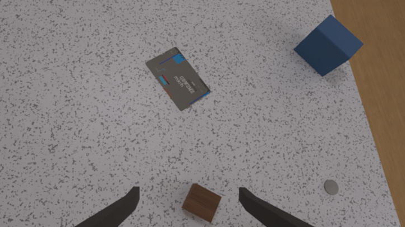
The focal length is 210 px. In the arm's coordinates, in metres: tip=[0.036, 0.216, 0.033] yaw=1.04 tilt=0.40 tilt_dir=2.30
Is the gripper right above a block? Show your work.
Block: at (201, 202)
Going straight down, the gripper lands at: (174, 192)
Gap right in the image ~ 0.030 m
Gap up in the image ~ -0.011 m
Image right, in the arm's axes = (cos(yaw), sin(yaw)) = (cos(1.04), sin(1.04)) = (0.506, 0.862)
Image up, in the arm's axes = (-sin(yaw), cos(yaw)) = (-0.862, 0.506)
Move = gap right * image right + gap up * image up = 0.030 * (0.506, 0.862) + (-0.011) * (-0.862, 0.506) = (0.025, 0.020) m
Goal = tip + move = (0.036, 0.216) + (0.025, 0.020) = (0.061, 0.236) m
Distance to move = sqrt(0.025**2 + 0.020**2) = 0.032 m
Lined up (within 0.02 m)? 0.032 >= 0.02, so no
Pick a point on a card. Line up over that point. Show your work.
Card: at (178, 78)
Going straight down, the gripper lands at: (174, 192)
Gap right in the image ~ 0.004 m
Gap up in the image ~ 0.153 m
Image right, in the arm's axes = (cos(yaw), sin(yaw)) = (cos(1.04), sin(1.04)) = (0.506, 0.862)
Image up, in the arm's axes = (-sin(yaw), cos(yaw)) = (-0.862, 0.506)
Move = gap right * image right + gap up * image up = 0.004 * (0.506, 0.862) + 0.153 * (-0.862, 0.506) = (-0.130, 0.081) m
Goal = tip + move = (0.036, 0.216) + (-0.130, 0.081) = (-0.094, 0.297) m
Distance to move = sqrt((-0.130)**2 + 0.081**2) = 0.153 m
Lined up already (within 0.02 m)? 0.153 >= 0.02, so no
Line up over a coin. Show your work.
Coin: at (331, 187)
Going straight down, the gripper lands at: (174, 192)
Gap right in the image ~ 0.212 m
Gap up in the image ~ 0.007 m
Image right, in the arm's axes = (cos(yaw), sin(yaw)) = (cos(1.04), sin(1.04)) = (0.506, 0.862)
Image up, in the arm's axes = (-sin(yaw), cos(yaw)) = (-0.862, 0.506)
Move = gap right * image right + gap up * image up = 0.212 * (0.506, 0.862) + 0.007 * (-0.862, 0.506) = (0.101, 0.186) m
Goal = tip + move = (0.036, 0.216) + (0.101, 0.186) = (0.137, 0.402) m
Distance to move = sqrt(0.101**2 + 0.186**2) = 0.212 m
Lined up already (within 0.02 m)? 0.212 >= 0.02, so no
